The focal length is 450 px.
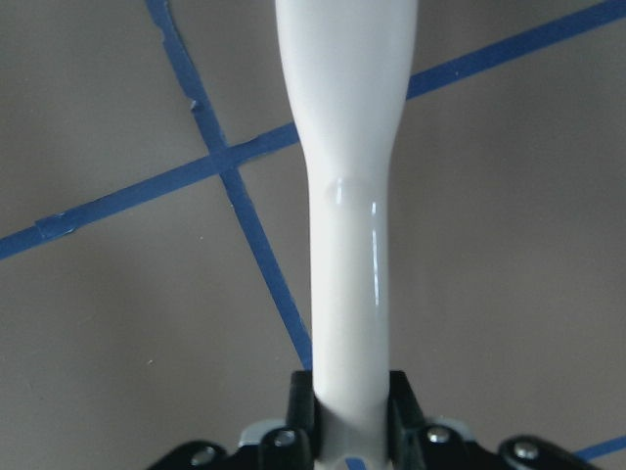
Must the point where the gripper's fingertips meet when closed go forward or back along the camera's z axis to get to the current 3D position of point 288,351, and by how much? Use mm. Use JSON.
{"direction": "forward", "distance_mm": 92}

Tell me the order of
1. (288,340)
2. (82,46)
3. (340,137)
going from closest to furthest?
(340,137), (82,46), (288,340)

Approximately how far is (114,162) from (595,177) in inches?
9.41

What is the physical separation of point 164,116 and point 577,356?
257 millimetres

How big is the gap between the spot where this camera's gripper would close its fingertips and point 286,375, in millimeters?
103

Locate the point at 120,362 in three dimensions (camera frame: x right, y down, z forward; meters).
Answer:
(-0.110, 0.073, 0.251)

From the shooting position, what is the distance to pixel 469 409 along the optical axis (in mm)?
265

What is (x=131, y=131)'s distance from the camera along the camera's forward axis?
21.6cm

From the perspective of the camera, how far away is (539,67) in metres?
0.212

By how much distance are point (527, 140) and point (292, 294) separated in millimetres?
142

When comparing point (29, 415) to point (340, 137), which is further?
point (29, 415)

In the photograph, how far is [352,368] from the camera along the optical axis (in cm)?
12.7

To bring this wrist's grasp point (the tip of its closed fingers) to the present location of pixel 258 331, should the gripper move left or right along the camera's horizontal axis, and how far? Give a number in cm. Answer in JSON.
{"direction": "left", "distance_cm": 4.4}

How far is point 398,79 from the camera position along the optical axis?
0.123 m

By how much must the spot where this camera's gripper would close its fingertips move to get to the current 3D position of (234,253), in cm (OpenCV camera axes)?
(-5.5, -4.9, 7.5)

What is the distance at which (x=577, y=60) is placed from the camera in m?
0.211

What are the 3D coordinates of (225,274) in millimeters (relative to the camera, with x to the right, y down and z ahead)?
(-49, 22, 238)

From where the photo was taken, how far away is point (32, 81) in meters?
0.208

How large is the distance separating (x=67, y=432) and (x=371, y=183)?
25.1cm

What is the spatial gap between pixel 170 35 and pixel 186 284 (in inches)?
4.79

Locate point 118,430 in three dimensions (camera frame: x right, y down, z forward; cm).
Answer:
(-11.7, 11.6, 26.4)

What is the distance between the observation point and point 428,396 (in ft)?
0.858

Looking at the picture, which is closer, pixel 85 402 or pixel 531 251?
pixel 531 251

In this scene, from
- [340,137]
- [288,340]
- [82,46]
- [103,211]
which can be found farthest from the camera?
[288,340]

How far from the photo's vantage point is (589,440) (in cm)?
27.3

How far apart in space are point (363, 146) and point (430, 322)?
6.09 inches
